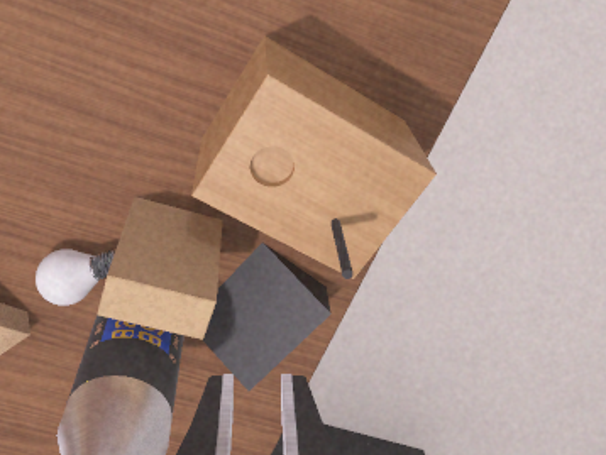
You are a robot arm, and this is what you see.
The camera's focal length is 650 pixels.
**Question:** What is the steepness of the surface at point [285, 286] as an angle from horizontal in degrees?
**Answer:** 28

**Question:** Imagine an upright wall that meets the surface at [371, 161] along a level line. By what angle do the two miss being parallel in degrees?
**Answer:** 90

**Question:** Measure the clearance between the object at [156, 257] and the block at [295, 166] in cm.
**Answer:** 4.4

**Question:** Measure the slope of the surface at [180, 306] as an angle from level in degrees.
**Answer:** 0

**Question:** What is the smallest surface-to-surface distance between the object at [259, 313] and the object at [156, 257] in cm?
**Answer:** 2.2

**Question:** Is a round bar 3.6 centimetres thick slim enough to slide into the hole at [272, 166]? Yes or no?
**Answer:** No.

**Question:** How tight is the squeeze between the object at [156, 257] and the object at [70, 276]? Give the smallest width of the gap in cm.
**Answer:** 0.7

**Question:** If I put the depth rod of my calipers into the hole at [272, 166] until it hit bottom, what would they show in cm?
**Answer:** 0.5

